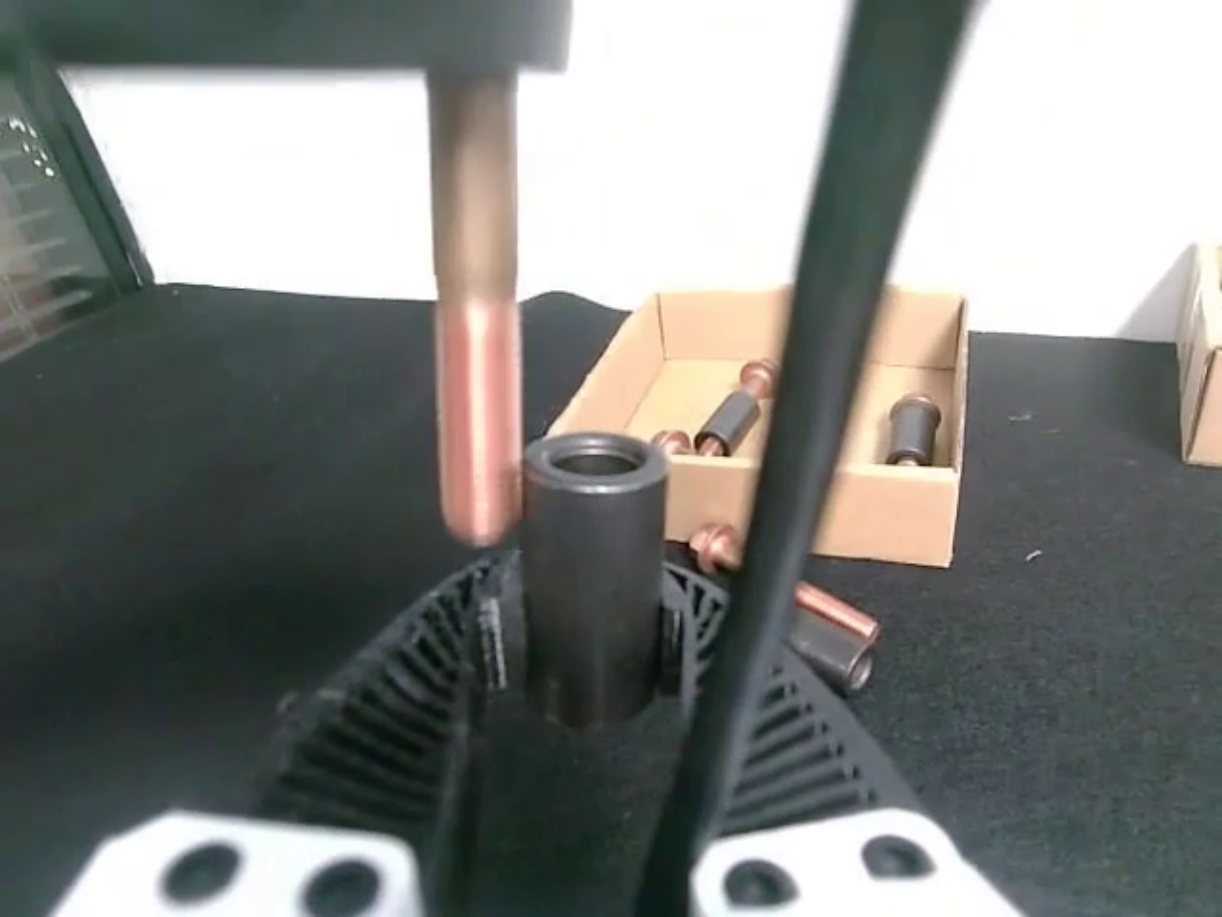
* **object length the black sleeve (mm):** 41
* **grip width for the black sleeve (mm):** 18
